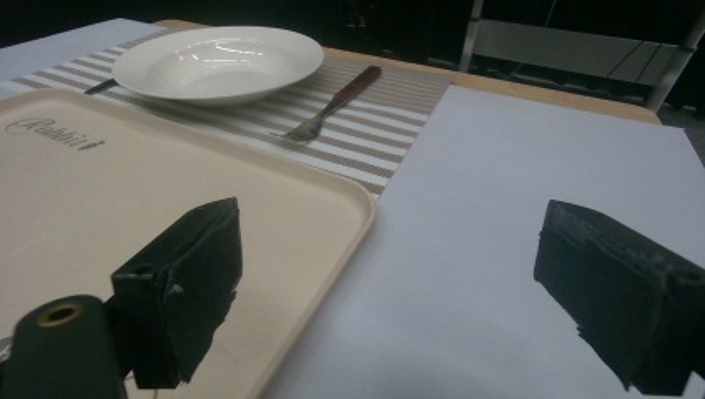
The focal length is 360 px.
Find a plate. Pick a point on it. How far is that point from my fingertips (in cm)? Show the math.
Where the fingertips would meet: at (380, 220), depth ≈ 11.2 cm
Plate: at (211, 65), depth ≈ 43.1 cm
Ahead = object depth - fingertip depth = 43.1 - 11.2 = 31.9 cm
Right of the fingertips ≈ -17.6 cm
Down from the fingertips ≈ -16.7 cm
Total distance = √(ahead² + right² + down²) = √(31.9² + (-17.6)² + (-16.7)²) = 40.1 cm
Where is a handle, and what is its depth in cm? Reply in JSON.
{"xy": [371, 73], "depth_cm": 42.0}
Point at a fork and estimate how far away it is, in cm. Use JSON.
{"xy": [306, 130], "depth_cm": 33.1}
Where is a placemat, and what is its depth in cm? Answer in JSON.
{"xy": [361, 147], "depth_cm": 31.6}
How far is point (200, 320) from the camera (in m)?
0.072
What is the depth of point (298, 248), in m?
0.223
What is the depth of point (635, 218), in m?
0.254
